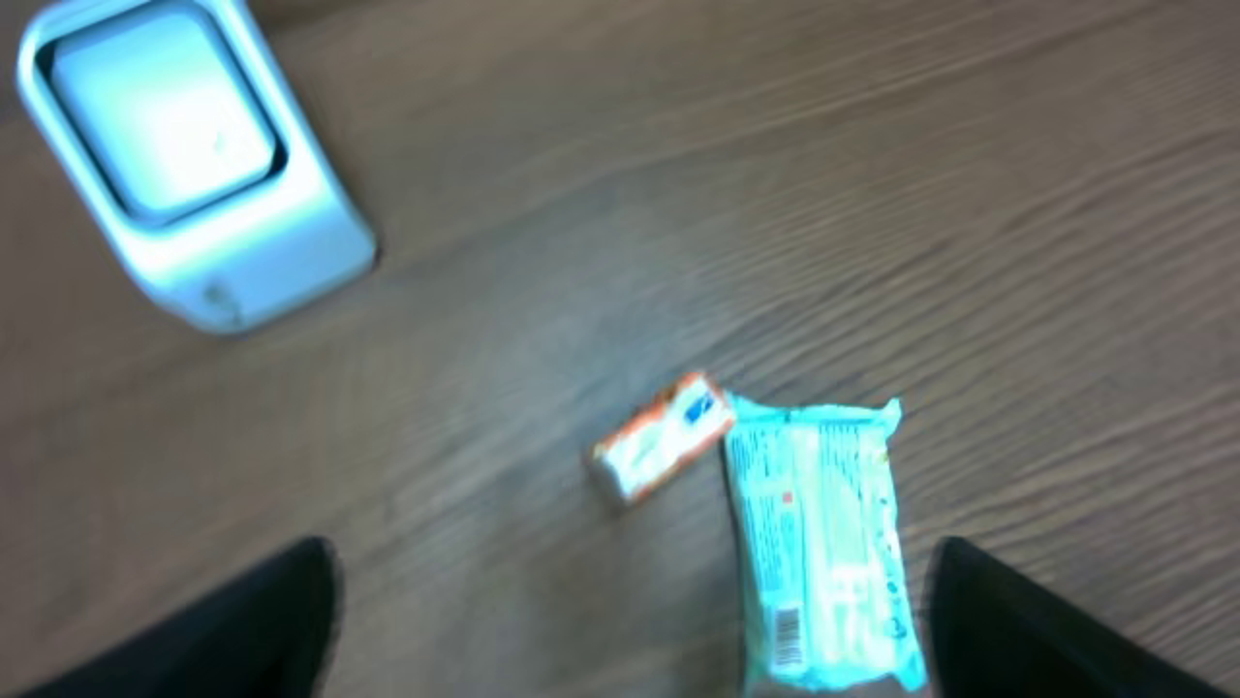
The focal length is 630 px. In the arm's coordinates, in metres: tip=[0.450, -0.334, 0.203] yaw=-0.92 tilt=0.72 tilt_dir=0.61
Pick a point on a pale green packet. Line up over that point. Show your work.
Pale green packet: at (828, 611)
Going straight down, the gripper lands at: (603, 536)
Offset right in the picture: about 0.097 m
Offset up in the picture: about -0.029 m
Picture right, in the arm's axes = (cos(yaw), sin(yaw)) = (cos(-0.92), sin(-0.92)) = (0.606, -0.796)
Picture up, in the arm's axes = (-sin(yaw), cos(yaw)) = (0.796, 0.606)
Move = offset right * picture right + offset up * picture up = 0.097 * (0.606, -0.796) + (-0.029) * (0.796, 0.606) = (0.036, -0.095) m
Target = tip + move = (0.450, -0.334) + (0.036, -0.095) = (0.486, -0.429) m
Distance to move = sqrt(0.036^2 + (-0.095)^2) = 0.102 m
Lined up before the move (within 0.02 m)? 0.102 >= 0.02, so no
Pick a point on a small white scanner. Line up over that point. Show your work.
Small white scanner: at (157, 95)
Going straight down, the gripper lands at: (603, 536)
Offset right in the picture: about -0.184 m
Offset up in the picture: about 0.171 m
Picture right, in the arm's axes = (cos(yaw), sin(yaw)) = (cos(-0.92), sin(-0.92)) = (0.606, -0.796)
Picture up, in the arm's axes = (-sin(yaw), cos(yaw)) = (0.796, 0.606)
Move = offset right * picture right + offset up * picture up = -0.184 * (0.606, -0.796) + 0.171 * (0.796, 0.606) = (0.025, 0.250) m
Target = tip + move = (0.450, -0.334) + (0.025, 0.250) = (0.475, -0.084) m
Distance to move = sqrt(0.025^2 + 0.250^2) = 0.251 m
Lined up before the move (within 0.02 m)? 0.251 >= 0.02, so no
